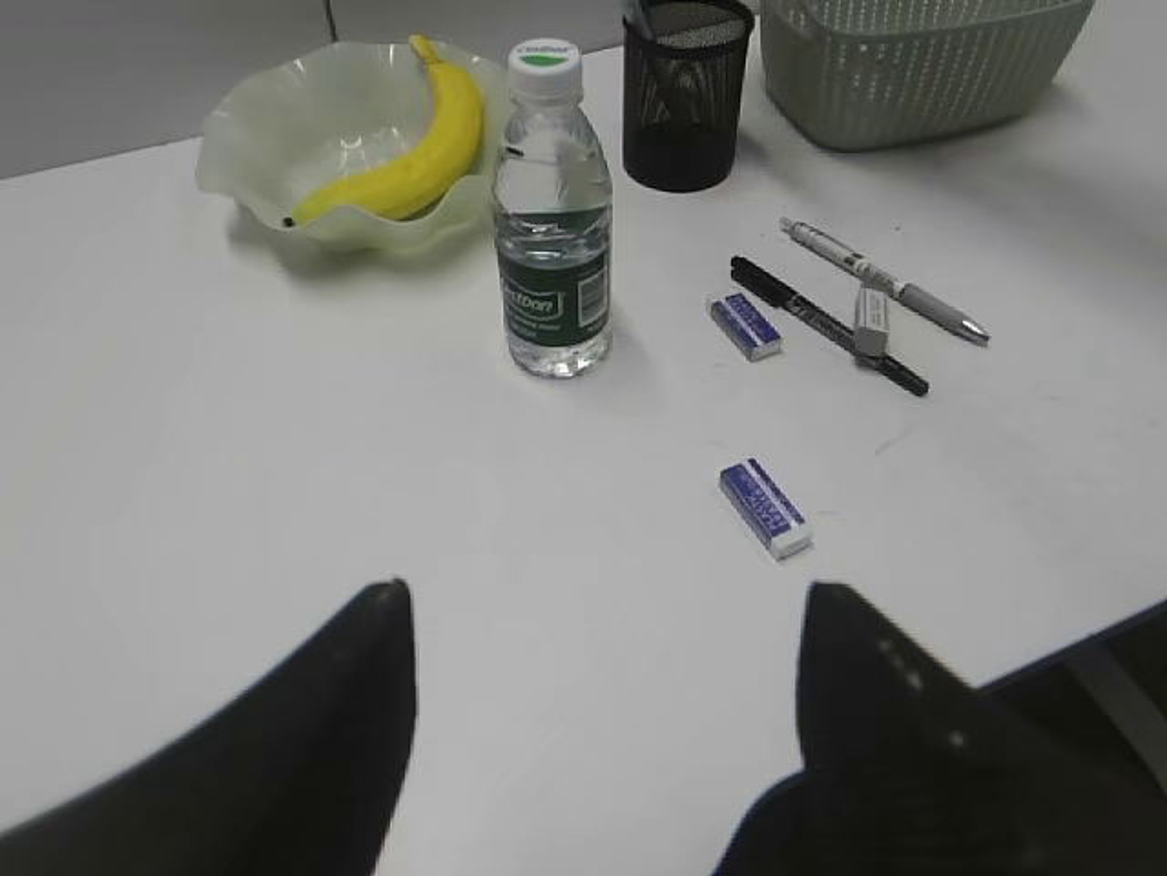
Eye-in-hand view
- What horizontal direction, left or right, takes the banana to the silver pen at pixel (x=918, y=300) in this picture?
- Right.
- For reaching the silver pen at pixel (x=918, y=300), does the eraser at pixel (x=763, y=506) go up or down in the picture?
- Up.
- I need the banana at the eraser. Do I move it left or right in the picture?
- Right.
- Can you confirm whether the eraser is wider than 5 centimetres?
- No.
